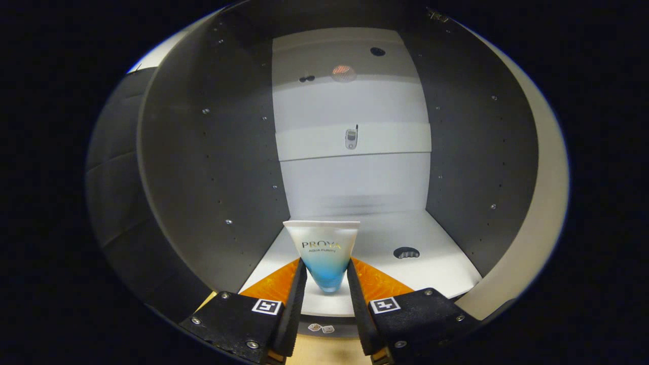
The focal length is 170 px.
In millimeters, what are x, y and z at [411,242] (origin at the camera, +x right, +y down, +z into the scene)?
(147, 109, 255)

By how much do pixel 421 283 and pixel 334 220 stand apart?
0.246 meters

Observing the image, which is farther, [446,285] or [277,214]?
[277,214]

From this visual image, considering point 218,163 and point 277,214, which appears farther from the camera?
point 277,214

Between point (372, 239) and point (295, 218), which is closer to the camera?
point (372, 239)

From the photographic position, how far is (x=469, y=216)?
182 mm

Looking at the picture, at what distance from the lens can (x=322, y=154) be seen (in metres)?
0.337

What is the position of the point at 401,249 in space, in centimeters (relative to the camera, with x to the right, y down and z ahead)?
(12.3, 11.6, 24.4)

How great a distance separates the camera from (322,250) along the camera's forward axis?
0.110m

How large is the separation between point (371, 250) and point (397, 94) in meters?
0.356

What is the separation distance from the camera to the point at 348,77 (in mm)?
278

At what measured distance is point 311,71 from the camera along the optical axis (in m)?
0.281

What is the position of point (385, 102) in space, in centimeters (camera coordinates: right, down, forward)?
(11.8, -20.7, 28.6)

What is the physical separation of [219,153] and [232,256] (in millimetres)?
155

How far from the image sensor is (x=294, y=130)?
12.83 inches

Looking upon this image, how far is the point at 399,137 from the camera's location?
30.5cm

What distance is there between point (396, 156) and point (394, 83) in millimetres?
192

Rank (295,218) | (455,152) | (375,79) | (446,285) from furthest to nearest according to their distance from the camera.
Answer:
(295,218), (375,79), (455,152), (446,285)

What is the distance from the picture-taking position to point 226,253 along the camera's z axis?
167 mm

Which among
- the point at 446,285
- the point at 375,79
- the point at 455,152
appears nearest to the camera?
the point at 446,285

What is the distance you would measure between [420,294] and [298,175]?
33.3 centimetres

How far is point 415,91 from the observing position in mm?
266

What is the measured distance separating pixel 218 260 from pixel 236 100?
261mm
